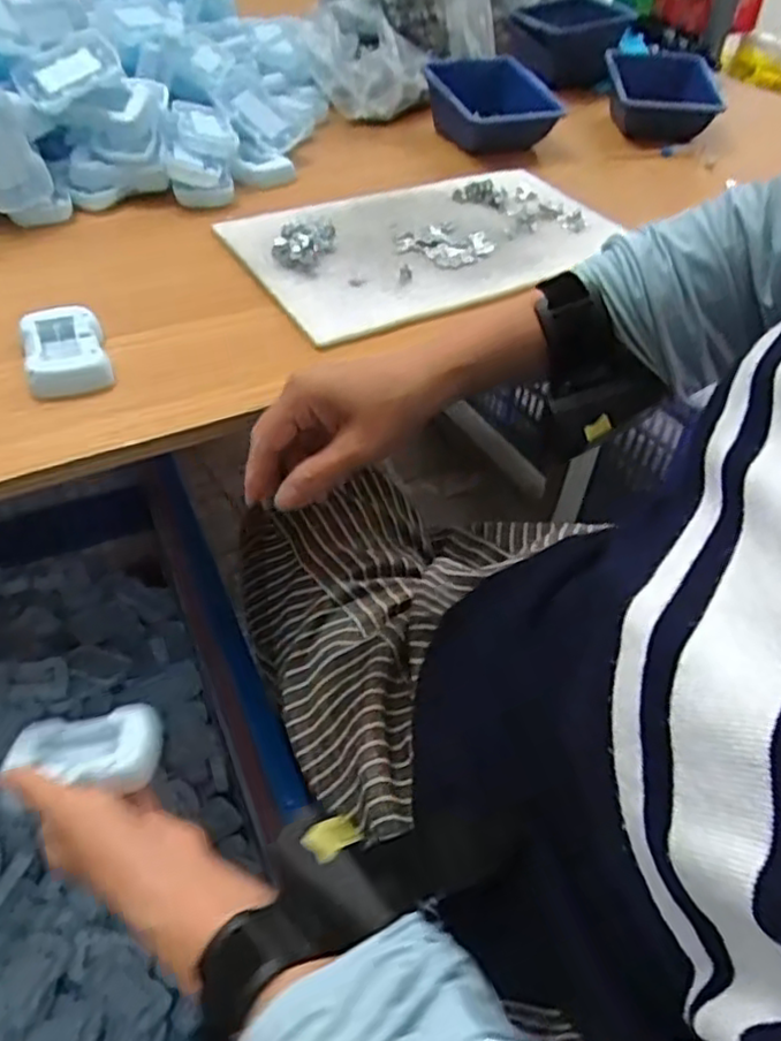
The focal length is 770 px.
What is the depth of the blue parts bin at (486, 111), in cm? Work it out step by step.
Edges: (430, 106), (563, 107)
Physical size ≈ 14.8 cm
Apparent size = sqrt((563 - 430)^2 + (107 - 106)^2) = 133 px
Distance = focal length * physical size / apparent size = 770 * 14.8 / 133 = 85.7 cm
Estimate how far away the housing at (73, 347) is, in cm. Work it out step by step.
Edges: (55, 307), (75, 397)
Physical size ≈ 6.2 cm
Apparent size = sqrt((75 - 55)^2 + (397 - 307)^2) = 92 px
Distance = focal length * physical size / apparent size = 770 * 6.2 / 92 = 51.9 cm
